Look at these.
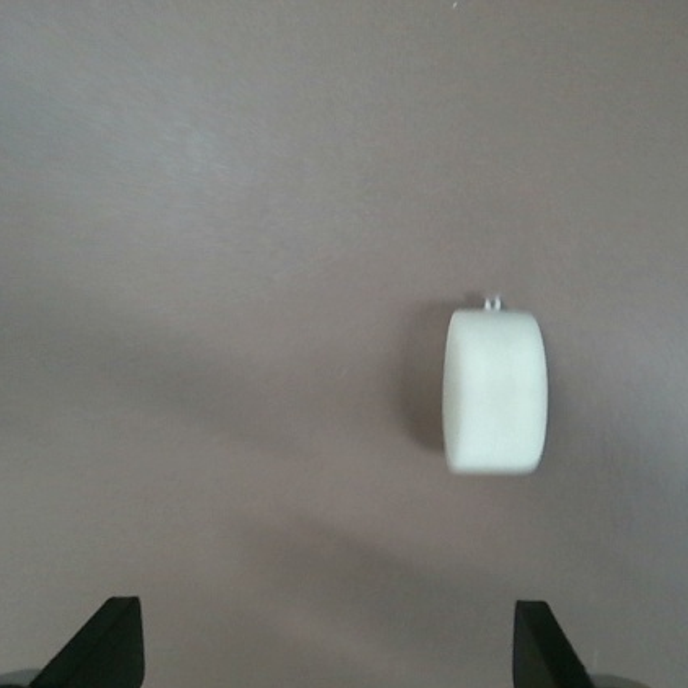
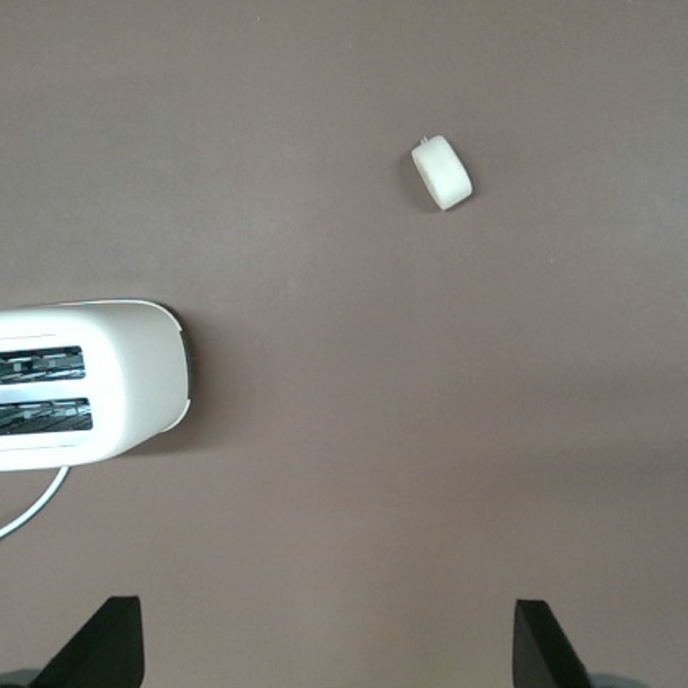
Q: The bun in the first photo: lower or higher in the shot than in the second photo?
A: Lower.
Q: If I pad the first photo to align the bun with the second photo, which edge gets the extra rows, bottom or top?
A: Bottom.
